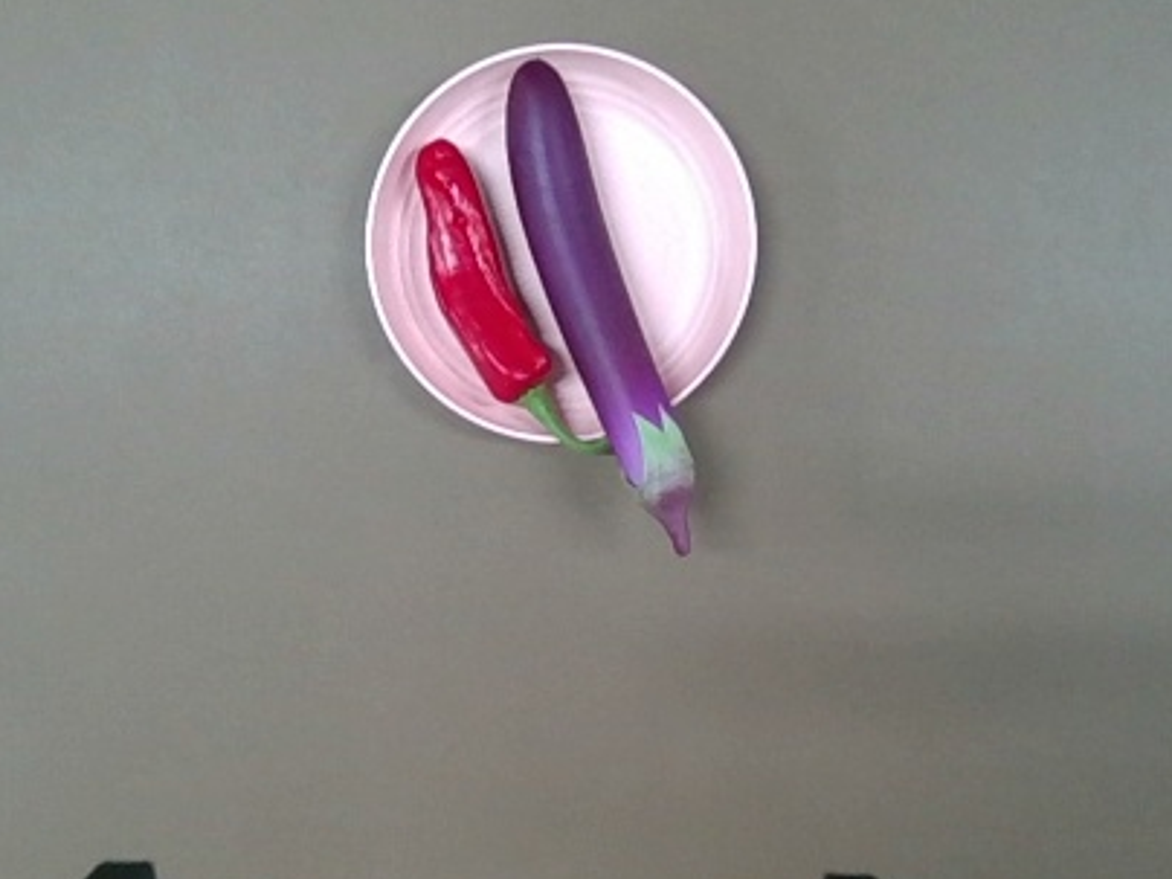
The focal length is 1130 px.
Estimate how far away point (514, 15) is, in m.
0.580
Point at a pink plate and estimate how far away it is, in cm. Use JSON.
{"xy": [671, 175], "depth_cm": 58.3}
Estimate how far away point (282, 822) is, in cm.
64.7
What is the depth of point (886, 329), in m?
0.599
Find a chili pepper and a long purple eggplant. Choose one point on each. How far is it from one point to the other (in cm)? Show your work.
Chili pepper: at (477, 297), depth: about 56.4 cm
Long purple eggplant: at (555, 184), depth: about 54.7 cm
Offset in the image plane: about 6.5 cm
Depth offset = 56.4 - 54.7 = 1.7 cm
Total distance = sqrt(offset in the image plane^2 + depth offset^2) = sqrt(6.5^2 + 1.7^2) = 6.7 cm
